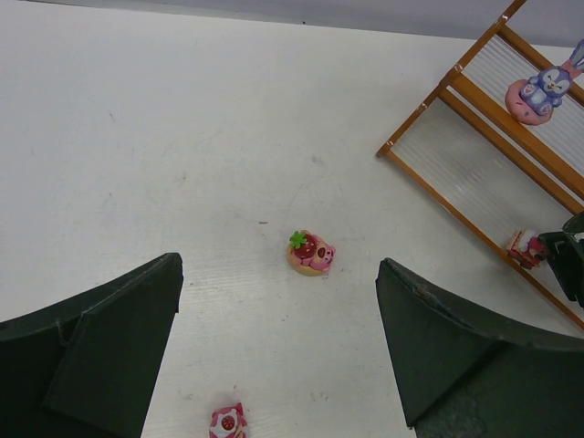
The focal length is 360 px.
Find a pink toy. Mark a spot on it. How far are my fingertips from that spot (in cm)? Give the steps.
Where the fingertips would meet: at (278, 264), depth: about 14.9 cm
Pink toy: at (228, 422), depth: about 36.1 cm
Forward = object depth - fingertip depth = 36.1 - 14.9 = 21.2 cm
Right of the fingertips: about -5.7 cm
Down from the fingertips: about 18.5 cm
Distance = sqrt(forward^2 + right^2 + down^2) = sqrt(21.2^2 + (-5.7)^2 + 18.5^2) = 28.7 cm
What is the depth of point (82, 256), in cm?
43.6
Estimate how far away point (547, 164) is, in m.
0.423
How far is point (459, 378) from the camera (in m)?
0.077
